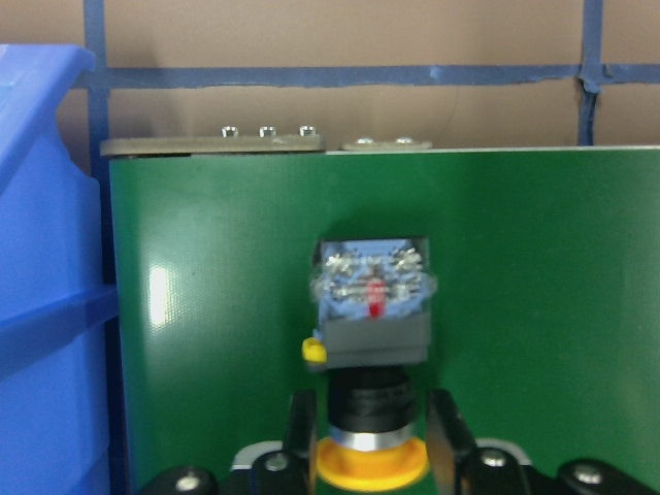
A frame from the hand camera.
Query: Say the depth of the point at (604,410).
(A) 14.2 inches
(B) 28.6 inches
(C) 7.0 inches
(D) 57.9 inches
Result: C
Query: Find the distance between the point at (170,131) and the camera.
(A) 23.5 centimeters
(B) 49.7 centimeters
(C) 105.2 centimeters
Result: A
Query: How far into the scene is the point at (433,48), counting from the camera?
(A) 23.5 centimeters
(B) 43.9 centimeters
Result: A
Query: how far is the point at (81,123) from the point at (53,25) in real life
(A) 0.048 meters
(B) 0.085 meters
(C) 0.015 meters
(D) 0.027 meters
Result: A
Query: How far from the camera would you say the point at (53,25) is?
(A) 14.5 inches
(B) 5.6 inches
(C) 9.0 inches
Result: C
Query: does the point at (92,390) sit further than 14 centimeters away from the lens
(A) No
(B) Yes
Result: B
